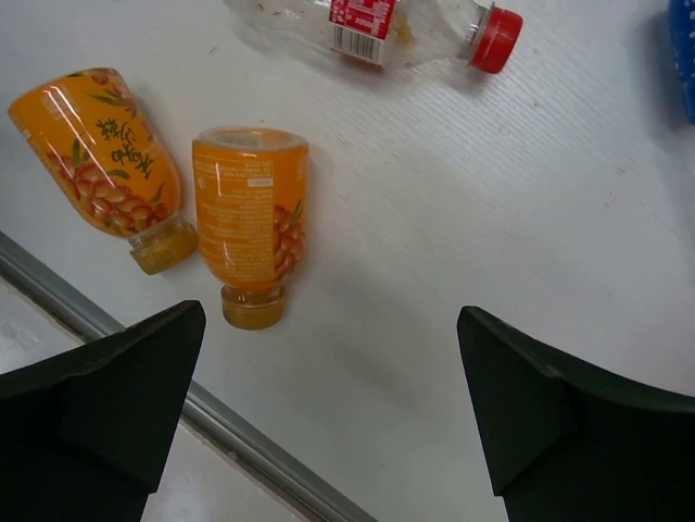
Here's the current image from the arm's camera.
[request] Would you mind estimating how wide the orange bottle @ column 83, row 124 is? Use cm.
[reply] I'd put it at 6.2 cm.
